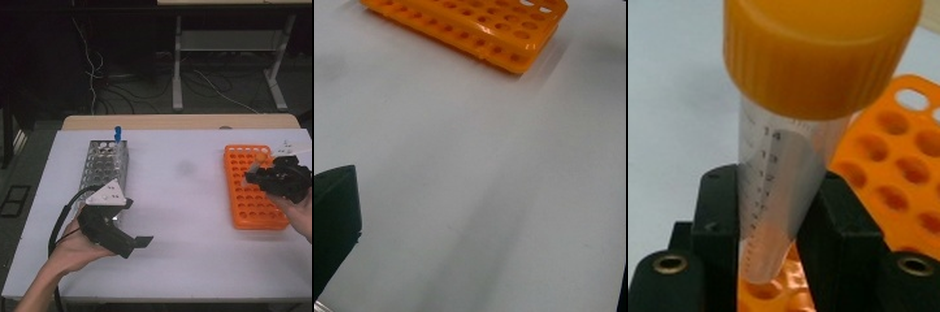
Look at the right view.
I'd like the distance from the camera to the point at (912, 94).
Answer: The depth is 26.2cm.
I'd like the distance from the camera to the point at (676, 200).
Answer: The depth is 24.4cm.
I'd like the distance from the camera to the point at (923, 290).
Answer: The depth is 6.5cm.
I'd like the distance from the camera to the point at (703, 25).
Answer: The depth is 34.5cm.
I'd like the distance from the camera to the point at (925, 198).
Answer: The depth is 20.3cm.
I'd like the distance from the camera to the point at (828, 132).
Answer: The depth is 5.8cm.
